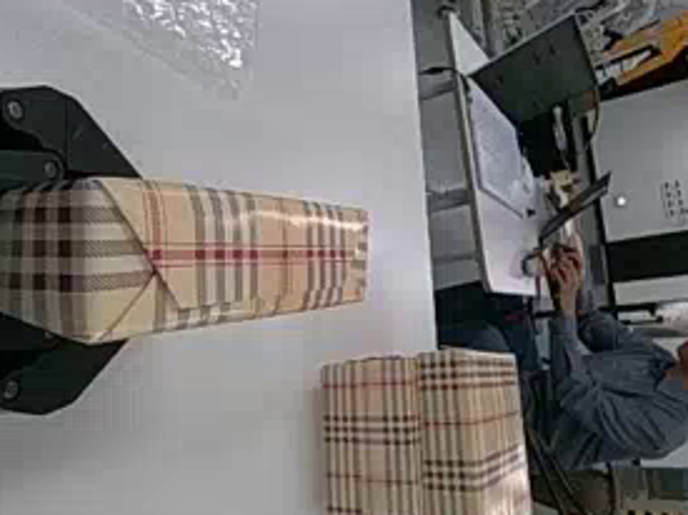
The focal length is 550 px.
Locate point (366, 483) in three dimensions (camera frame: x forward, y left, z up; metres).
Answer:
(0.299, -0.013, -0.124)

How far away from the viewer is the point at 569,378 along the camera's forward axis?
4.993 feet

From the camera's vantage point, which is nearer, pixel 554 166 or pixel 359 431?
pixel 359 431

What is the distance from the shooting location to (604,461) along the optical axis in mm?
1660

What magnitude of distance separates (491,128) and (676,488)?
10193 mm

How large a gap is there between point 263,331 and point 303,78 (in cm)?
18.7

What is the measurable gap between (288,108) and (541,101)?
1117 millimetres

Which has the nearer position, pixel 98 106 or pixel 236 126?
pixel 98 106

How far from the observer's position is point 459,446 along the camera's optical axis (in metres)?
0.28

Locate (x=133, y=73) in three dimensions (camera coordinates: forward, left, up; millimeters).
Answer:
(255, 98, 86)

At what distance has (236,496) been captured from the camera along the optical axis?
10.47 inches

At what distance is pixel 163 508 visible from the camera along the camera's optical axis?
232mm

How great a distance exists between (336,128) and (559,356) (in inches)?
52.92

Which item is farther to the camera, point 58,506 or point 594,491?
point 594,491

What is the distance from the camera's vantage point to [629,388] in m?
1.56

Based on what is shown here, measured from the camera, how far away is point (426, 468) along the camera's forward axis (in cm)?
28.9

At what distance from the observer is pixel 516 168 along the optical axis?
1350mm

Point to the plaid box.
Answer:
(236, 251)
